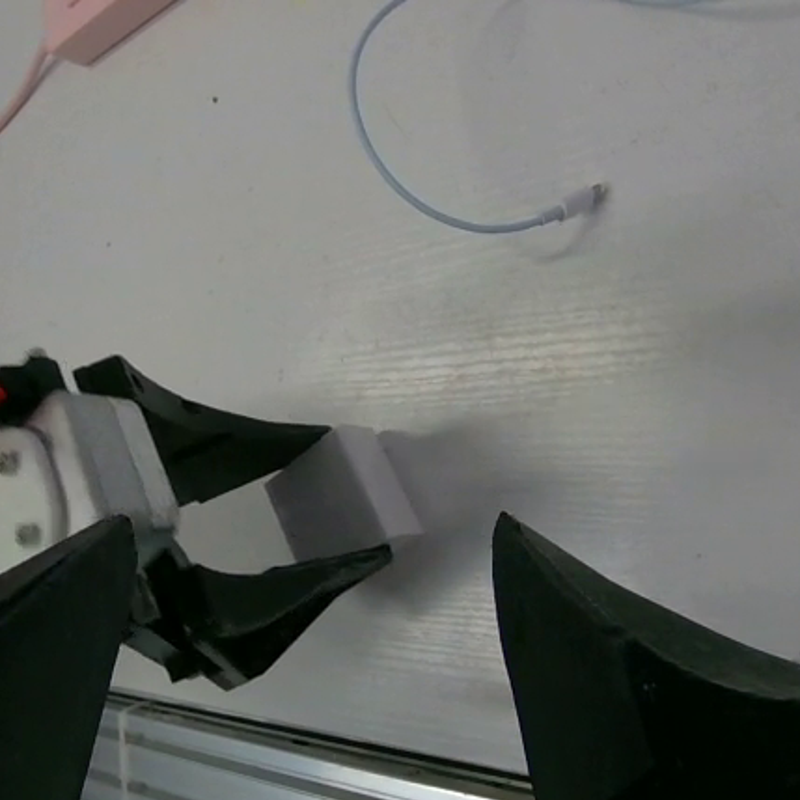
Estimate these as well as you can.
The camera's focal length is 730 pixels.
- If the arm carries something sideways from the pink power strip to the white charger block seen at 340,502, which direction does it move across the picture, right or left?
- Right.
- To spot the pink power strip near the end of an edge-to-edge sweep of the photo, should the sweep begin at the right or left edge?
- Right.
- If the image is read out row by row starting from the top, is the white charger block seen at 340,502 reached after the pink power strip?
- Yes.
